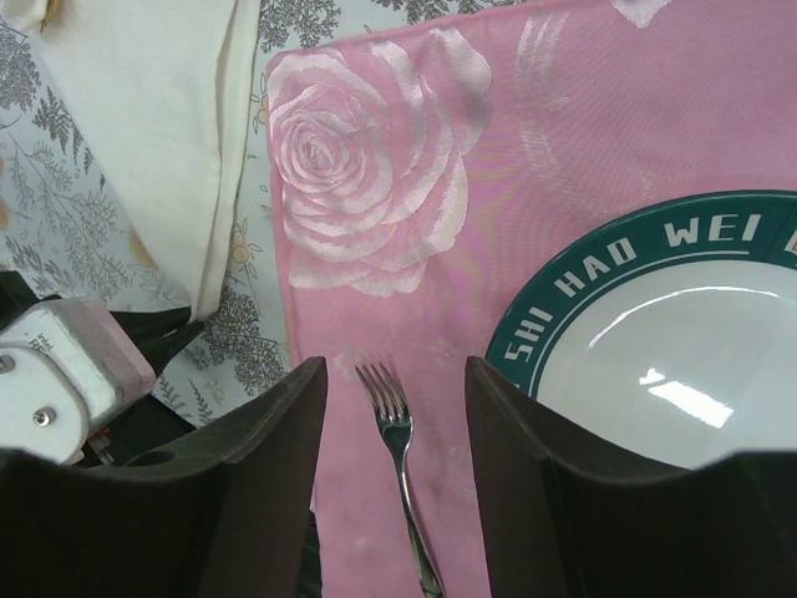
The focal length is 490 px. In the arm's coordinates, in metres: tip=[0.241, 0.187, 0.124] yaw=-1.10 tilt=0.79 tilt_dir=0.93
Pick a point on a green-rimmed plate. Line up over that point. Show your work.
Green-rimmed plate: pixel (654, 333)
Going straight down, the gripper lands at: (482, 308)
Gap right in the image ≈ 0.076 m
Gap up in the image ≈ -0.004 m
Image right, in the arm's axes = (cos(yaw), sin(yaw)) = (cos(-1.10), sin(-1.10)) = (0.454, -0.891)
Image up, in the arm's axes = (-sin(yaw), cos(yaw)) = (0.891, 0.454)
Move = gap right * image right + gap up * image up = 0.076 * (0.454, -0.891) + (-0.004) * (0.891, 0.454) = (0.031, -0.070) m
New position = tip + move = (0.241, 0.187) + (0.031, -0.070) = (0.272, 0.117) m
Distance to move = sqrt(0.031^2 + (-0.070)^2) = 0.077 m
Lined up before moving (within 0.02 m)? 0.077 >= 0.02, so no
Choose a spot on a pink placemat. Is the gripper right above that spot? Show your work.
Pink placemat: pixel (446, 150)
Going straight down, the gripper lands at: (482, 308)
Gap right in the image ≈ -0.020 m
Gap up in the image ≈ 0.076 m
Image right, in the arm's axes = (cos(yaw), sin(yaw)) = (cos(-1.10), sin(-1.10)) = (0.454, -0.891)
Image up, in the arm's axes = (-sin(yaw), cos(yaw)) = (0.891, 0.454)
Move = gap right * image right + gap up * image up = -0.020 * (0.454, -0.891) + 0.076 * (0.891, 0.454) = (0.059, 0.052) m
New position = tip + move = (0.241, 0.187) + (0.059, 0.052) = (0.300, 0.239) m
Distance to move = sqrt(0.059^2 + 0.052^2) = 0.079 m
Lined up (within 0.02 m)? 0.079 >= 0.02, so no
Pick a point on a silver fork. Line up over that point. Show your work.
Silver fork: pixel (386, 393)
Going straight down, the gripper lands at: (482, 308)
Gap right in the image ≈ -0.054 m
Gap up in the image ≈ -0.053 m
Image right, in the arm's axes = (cos(yaw), sin(yaw)) = (cos(-1.10), sin(-1.10)) = (0.454, -0.891)
Image up, in the arm's axes = (-sin(yaw), cos(yaw)) = (0.891, 0.454)
Move = gap right * image right + gap up * image up = -0.054 * (0.454, -0.891) + (-0.053) * (0.891, 0.454) = (-0.072, 0.024) m
New position = tip + move = (0.241, 0.187) + (-0.072, 0.024) = (0.169, 0.211) m
Distance to move = sqrt((-0.072)^2 + 0.024^2) = 0.076 m
Lined up before moving (within 0.02 m)? 0.076 >= 0.02, so no
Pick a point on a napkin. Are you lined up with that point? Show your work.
Napkin: pixel (151, 74)
Going straight down, the gripper lands at: (482, 308)
Gap right in the image ≈ -0.217 m
Gap up in the image ≈ 0.133 m
Image right, in the arm's axes = (cos(yaw), sin(yaw)) = (cos(-1.10), sin(-1.10)) = (0.454, -0.891)
Image up, in the arm's axes = (-sin(yaw), cos(yaw)) = (0.891, 0.454)
Move = gap right * image right + gap up * image up = -0.217 * (0.454, -0.891) + 0.133 * (0.891, 0.454) = (0.020, 0.254) m
New position = tip + move = (0.241, 0.187) + (0.020, 0.254) = (0.261, 0.441) m
Distance to move = sqrt(0.020^2 + 0.254^2) = 0.255 m
Lined up (within 0.02 m)? 0.255 >= 0.02, so no
